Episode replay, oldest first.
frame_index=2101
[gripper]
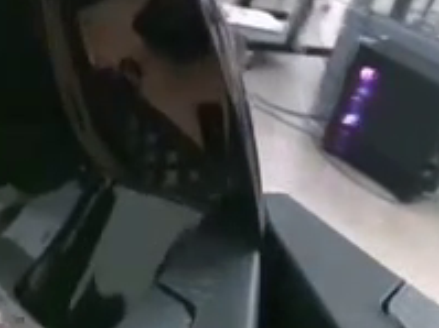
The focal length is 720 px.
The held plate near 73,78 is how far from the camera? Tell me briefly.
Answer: 128 millimeters.
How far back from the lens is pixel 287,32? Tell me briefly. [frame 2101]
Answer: Close to 3748 millimeters.
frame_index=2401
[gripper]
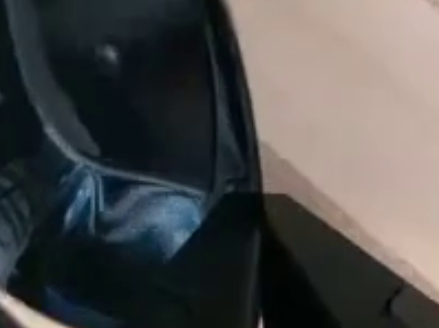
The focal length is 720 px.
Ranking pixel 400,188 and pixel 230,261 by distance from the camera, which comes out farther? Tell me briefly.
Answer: Pixel 400,188 is the more distant one.
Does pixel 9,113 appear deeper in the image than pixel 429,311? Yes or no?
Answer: Yes.
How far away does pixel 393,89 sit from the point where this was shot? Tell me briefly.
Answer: Estimated at 110 millimeters.
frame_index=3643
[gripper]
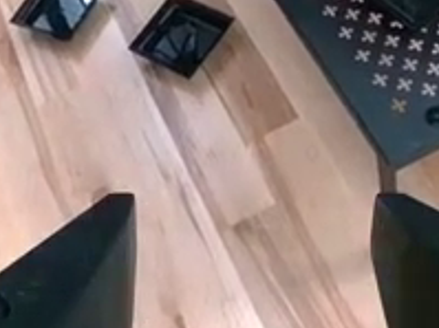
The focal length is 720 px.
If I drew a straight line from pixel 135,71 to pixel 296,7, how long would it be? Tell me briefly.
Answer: Estimated: 222 millimeters.
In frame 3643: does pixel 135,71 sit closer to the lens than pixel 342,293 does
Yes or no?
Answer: No.
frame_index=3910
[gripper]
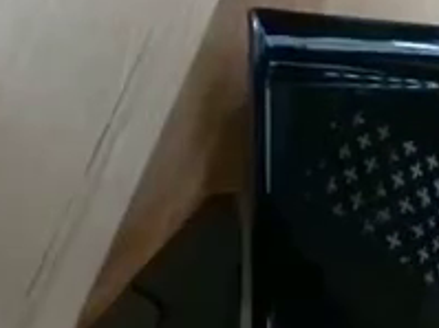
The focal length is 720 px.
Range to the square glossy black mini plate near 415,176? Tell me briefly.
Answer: Its depth is about 127 millimeters.
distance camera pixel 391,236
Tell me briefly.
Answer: I'd estimate 125 millimeters.
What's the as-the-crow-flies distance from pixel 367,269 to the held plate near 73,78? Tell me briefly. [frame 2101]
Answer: The distance is about 70 millimeters.
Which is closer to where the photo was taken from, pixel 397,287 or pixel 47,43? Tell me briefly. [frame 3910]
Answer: Pixel 397,287, by the look of it.
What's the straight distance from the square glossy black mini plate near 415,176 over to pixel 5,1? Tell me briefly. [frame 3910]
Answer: They're about 75 millimeters apart.
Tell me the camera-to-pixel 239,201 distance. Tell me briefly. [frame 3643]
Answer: 494 millimeters.
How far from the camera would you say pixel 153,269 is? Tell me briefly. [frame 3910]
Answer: It's 79 millimeters away.
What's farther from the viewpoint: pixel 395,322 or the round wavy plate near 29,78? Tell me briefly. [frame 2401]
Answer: the round wavy plate near 29,78
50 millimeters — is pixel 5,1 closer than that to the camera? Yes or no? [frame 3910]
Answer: No.
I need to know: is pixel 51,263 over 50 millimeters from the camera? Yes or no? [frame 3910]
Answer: Yes.
